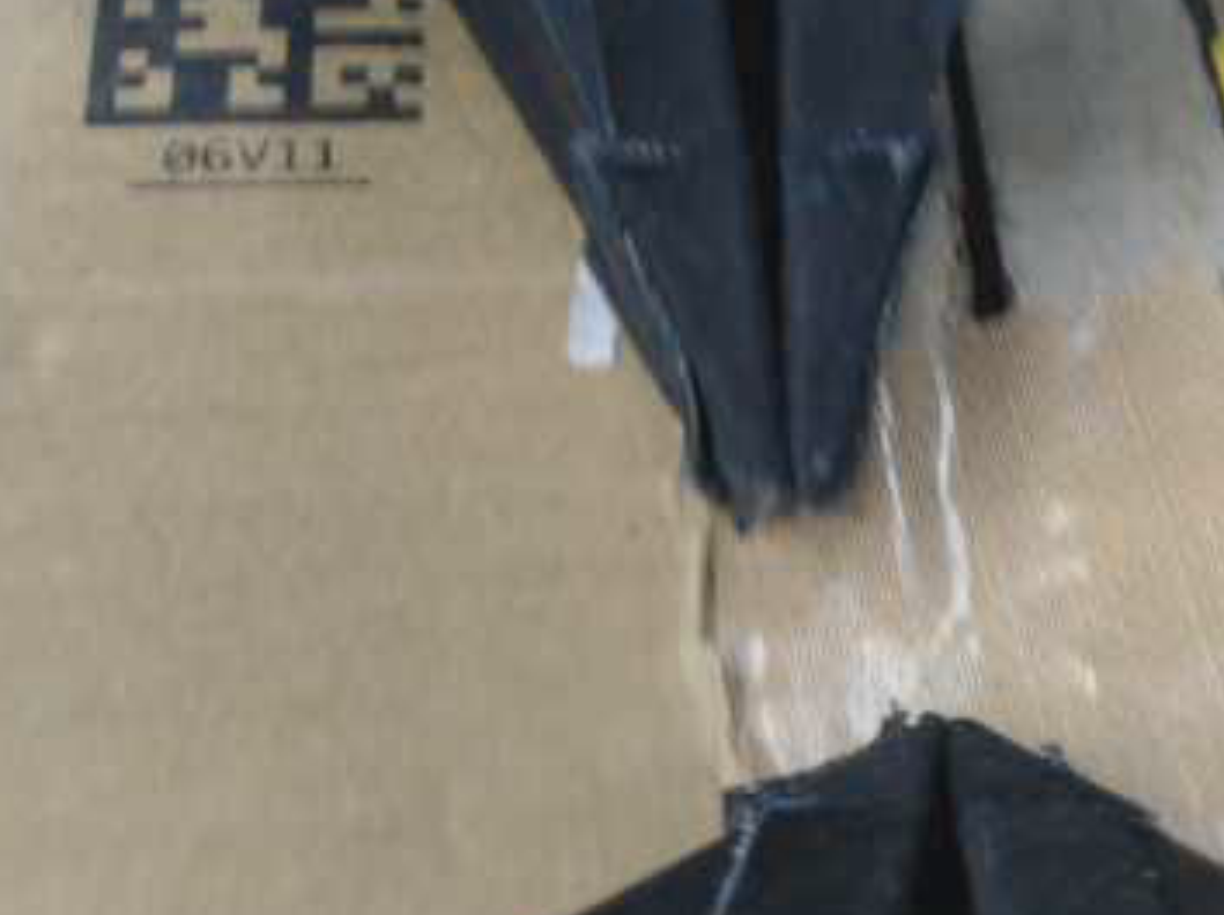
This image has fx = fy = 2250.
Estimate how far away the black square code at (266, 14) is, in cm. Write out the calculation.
Physical size ≈ 3.2 cm
Endpoints: (93, 17), (423, 12)
Apparent size = √((423 − 93)² + (17 − 12)²) = 330 px
Distance = focal length × physical size ÷ apparent size = 2250 × 3.2 ÷ 330 = 21.8 cm
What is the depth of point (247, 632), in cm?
17.9
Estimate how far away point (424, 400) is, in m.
0.190
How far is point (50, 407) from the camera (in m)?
0.191
